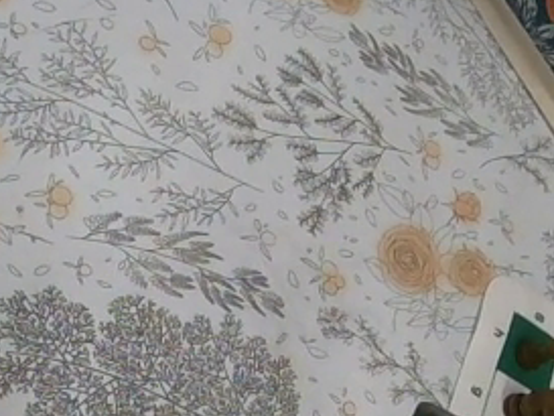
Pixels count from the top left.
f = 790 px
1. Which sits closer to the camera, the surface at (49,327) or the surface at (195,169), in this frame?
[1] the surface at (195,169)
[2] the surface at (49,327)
[2] the surface at (49,327)
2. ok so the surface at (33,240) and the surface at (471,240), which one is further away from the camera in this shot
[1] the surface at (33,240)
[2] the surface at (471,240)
[2] the surface at (471,240)
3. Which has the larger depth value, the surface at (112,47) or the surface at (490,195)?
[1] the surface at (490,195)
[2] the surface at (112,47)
[1] the surface at (490,195)
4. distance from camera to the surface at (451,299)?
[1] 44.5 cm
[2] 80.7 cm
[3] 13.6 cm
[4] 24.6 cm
[1] 44.5 cm
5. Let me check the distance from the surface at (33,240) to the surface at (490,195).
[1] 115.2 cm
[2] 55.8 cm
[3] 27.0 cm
[3] 27.0 cm
